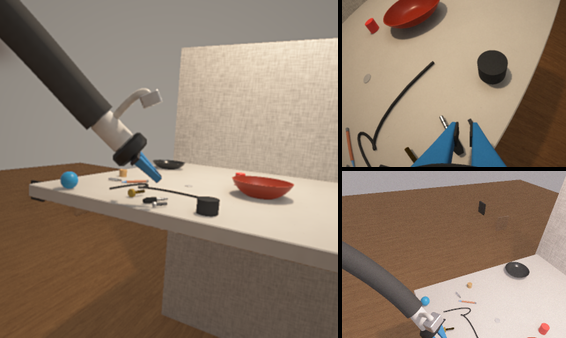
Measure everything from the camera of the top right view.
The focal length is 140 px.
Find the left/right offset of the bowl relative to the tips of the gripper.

162 mm to the left

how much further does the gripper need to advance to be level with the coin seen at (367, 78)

117 mm

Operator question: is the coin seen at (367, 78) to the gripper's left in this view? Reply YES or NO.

YES

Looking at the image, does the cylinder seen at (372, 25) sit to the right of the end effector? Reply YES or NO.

NO

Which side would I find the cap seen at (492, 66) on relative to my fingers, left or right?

right

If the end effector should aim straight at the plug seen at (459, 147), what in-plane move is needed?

9 mm to the left, then 44 mm down

